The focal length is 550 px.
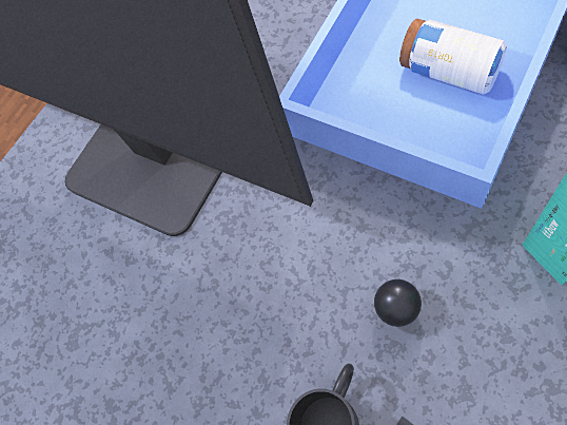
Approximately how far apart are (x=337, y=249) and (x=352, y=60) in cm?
30.5

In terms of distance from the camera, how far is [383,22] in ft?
2.802

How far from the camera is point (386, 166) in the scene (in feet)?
2.418

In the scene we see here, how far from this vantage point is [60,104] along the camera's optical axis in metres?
0.749

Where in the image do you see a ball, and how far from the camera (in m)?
[397,303], 0.624 m

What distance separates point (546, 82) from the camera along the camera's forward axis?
2.501 ft

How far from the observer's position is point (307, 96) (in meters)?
0.795

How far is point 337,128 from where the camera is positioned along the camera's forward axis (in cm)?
71.1

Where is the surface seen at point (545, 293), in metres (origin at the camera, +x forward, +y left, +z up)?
(0.649, -0.319, -0.099)

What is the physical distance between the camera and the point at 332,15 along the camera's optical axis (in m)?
0.785

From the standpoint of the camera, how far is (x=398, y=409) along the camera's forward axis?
2.069ft

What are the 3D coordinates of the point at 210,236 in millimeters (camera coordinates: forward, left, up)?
(765, 100, -33)

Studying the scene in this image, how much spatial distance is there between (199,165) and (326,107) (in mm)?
204

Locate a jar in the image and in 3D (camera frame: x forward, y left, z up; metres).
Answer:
(452, 55), at (0.727, -0.228, 0.212)
